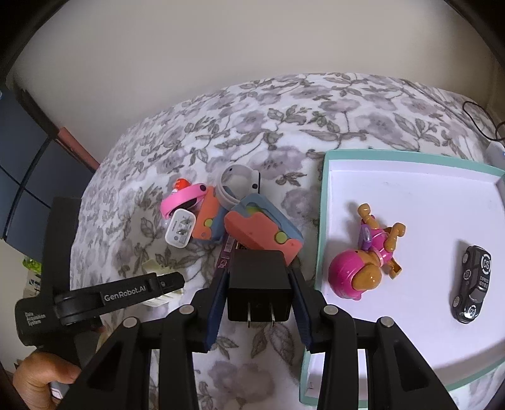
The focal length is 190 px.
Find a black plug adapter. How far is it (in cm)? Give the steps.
Pixel: (260, 292)
Edges: (229, 285), (291, 287)
Size in pixels = sqrt((291 - 229)^2 + (287 - 285)^2) = 62 px
Physical size: about 3.3 cm
Depth = focal length * physical size / size in pixels = 190 * 3.3 / 62 = 10.1 cm
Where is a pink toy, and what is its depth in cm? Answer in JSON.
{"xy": [355, 272], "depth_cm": 11.7}
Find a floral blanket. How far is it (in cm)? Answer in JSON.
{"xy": [277, 125], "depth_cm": 27.4}
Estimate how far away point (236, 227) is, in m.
0.165
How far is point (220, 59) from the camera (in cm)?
36.8
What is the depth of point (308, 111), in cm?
26.7
